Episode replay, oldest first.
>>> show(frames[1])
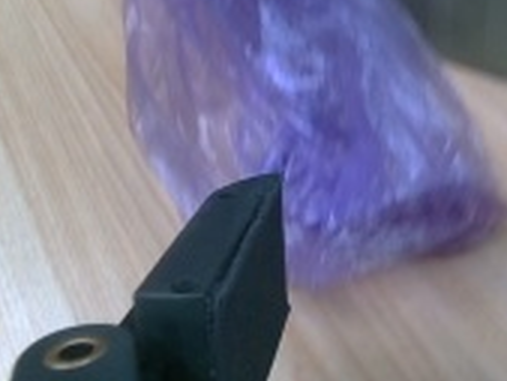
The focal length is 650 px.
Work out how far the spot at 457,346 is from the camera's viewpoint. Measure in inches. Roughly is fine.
around 5 inches
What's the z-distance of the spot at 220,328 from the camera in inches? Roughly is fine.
around 3 inches
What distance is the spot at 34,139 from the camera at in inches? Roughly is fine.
around 8 inches
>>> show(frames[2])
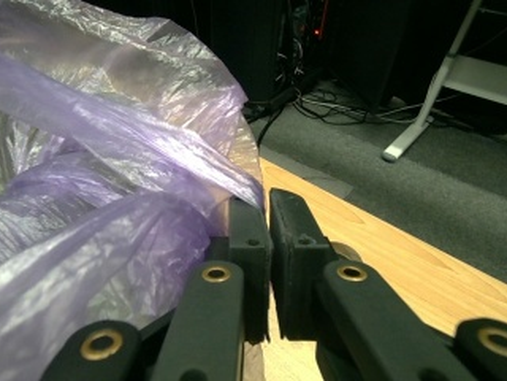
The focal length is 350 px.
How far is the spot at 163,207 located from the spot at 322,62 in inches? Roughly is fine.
around 82 inches
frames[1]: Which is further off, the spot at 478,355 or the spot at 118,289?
the spot at 118,289
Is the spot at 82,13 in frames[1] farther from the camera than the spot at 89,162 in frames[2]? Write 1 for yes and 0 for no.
1
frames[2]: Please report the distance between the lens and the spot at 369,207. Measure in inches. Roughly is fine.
around 54 inches
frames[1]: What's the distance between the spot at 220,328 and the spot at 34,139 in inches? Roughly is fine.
around 5 inches
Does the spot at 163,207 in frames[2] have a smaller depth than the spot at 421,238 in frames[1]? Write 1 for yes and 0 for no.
1
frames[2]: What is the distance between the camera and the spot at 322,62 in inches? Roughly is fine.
around 79 inches
